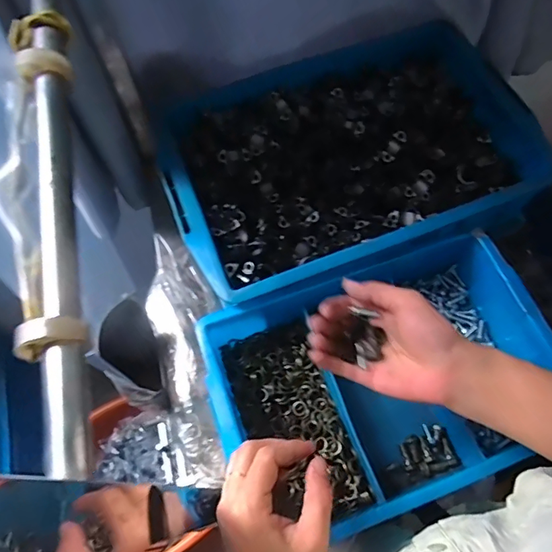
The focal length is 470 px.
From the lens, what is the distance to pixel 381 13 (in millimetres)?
624

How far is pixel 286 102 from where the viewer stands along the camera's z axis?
0.608m

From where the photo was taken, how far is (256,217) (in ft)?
1.862

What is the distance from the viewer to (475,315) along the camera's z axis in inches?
22.31

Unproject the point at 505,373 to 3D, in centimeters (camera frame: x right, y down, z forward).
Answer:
(17.7, 7.5, 35.1)

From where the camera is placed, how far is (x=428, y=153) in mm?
612

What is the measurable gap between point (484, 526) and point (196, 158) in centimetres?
46.4

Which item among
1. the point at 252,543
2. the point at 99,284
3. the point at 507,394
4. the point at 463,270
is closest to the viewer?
the point at 252,543

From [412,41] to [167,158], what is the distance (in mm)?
377

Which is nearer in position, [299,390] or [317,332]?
[317,332]

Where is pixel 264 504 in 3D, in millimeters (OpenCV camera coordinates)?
(-8, 160, 324)

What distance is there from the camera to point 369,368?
1.291ft

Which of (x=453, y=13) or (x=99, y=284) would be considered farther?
(x=453, y=13)

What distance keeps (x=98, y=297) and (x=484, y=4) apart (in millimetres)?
594

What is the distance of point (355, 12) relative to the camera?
626 millimetres

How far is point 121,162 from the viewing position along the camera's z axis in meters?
0.626

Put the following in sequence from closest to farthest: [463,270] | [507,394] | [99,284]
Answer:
[507,394], [99,284], [463,270]

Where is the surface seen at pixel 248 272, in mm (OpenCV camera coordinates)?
(-29, -4, 511)

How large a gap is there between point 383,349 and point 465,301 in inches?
9.17

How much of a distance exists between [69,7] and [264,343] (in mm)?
407

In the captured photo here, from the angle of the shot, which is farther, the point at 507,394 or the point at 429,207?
the point at 429,207

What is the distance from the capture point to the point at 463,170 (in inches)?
23.05

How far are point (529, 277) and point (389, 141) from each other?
0.974 metres
